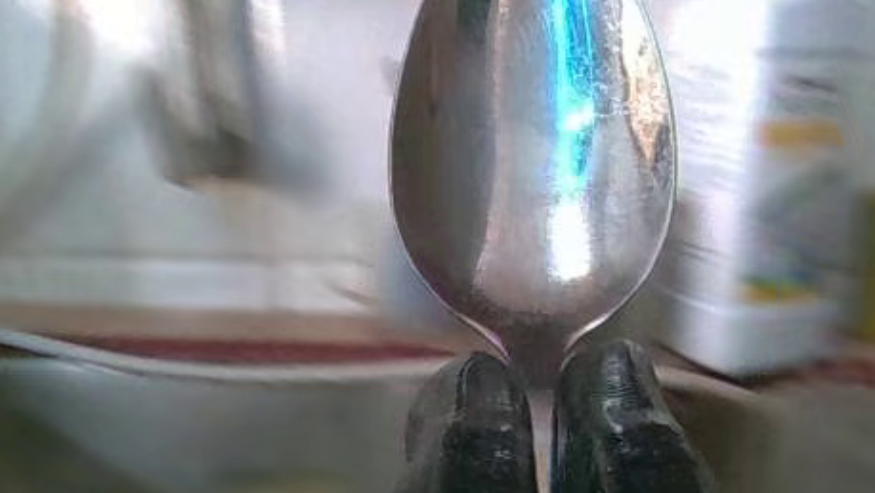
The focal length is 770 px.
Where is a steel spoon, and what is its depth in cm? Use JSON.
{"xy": [532, 130], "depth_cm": 11.6}
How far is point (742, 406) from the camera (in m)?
0.39
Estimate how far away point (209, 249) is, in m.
0.54
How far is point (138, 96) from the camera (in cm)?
50.7
